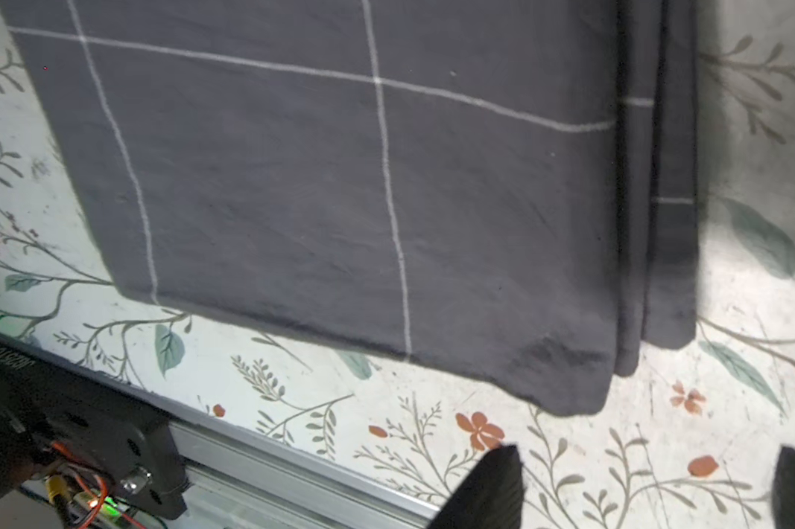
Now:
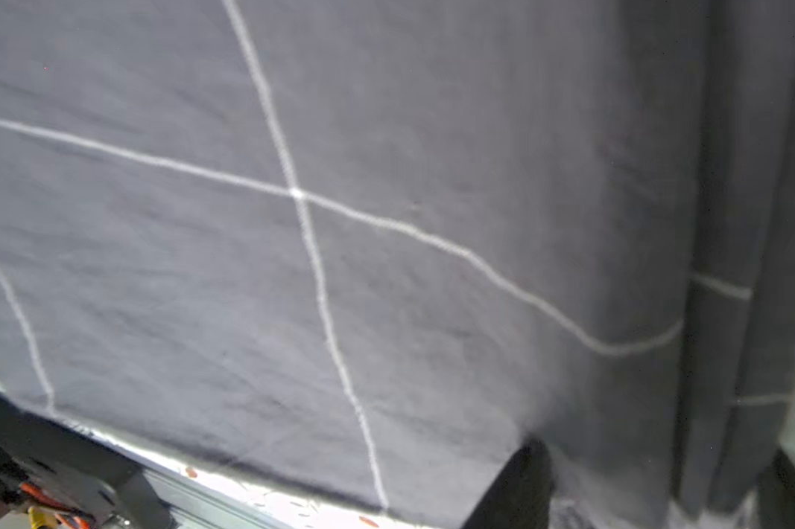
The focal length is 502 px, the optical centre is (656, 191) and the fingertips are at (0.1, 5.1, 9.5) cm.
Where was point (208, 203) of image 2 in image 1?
[314, 97]
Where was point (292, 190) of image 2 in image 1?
[374, 78]
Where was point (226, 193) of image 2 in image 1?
[329, 86]
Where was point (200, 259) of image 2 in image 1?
[299, 145]
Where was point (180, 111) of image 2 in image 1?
[310, 28]
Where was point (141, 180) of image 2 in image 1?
[269, 86]
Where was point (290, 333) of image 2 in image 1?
[357, 196]
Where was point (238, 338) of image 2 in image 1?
[315, 213]
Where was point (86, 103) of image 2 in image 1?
[244, 30]
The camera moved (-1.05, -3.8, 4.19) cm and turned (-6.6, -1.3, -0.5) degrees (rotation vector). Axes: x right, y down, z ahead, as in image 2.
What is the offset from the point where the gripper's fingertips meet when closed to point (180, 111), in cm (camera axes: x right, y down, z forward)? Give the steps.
Match in image 1: (310, 28)
Lens distortion: small, but non-square pixels can throw off triangulation
Estimated depth ≈ 7.6 cm
Right of the camera = (x - centre x) · depth / focal length = (180 - 656) · 7.6 / 502 = -7.2 cm
Down from the camera = (y - centre y) · depth / focal length = (111 - 191) · 7.6 / 502 = -1.2 cm
From the fingertips = (right, down, depth) - fingertips = (-7.2, -1.2, 7.6) - (0.1, 5.1, 9.5) = (-7.3, -6.3, -1.9) cm
Between the fingers? no
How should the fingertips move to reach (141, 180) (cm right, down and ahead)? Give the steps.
Match in image 1: (269, 86)
Lens distortion: small
Without the rotation = (269, 86) rotated by (6.6, 1.3, 0.5) degrees = (276, 23)
Parallax in y = 23 - 180 = -157 px
Pixels from centre = 23 - 191 = -168 px
Depth = (focal length · move down - pixels from centre · move ahead) / parallax = (502 · (-3.8) - (-168) · 4.19) / (-157) = (-1907.6 - (-703.92)) / (-157) = -1203.68 / (-157) = 7.7 cm
Right of the camera = (x - centre x) · depth / focal length = (141 - 656) · 7.7 / 502 = -7.9 cm
Down from the camera = (y - centre y) · depth / focal length = (180 - 191) · 7.7 / 502 = -0.2 cm
From the fingertips = (right, down, depth) - fingertips = (-7.9, -0.2, 7.7) - (0.1, 5.1, 9.5) = (-8.0, -5.3, -1.8) cm
Between the fingers? no
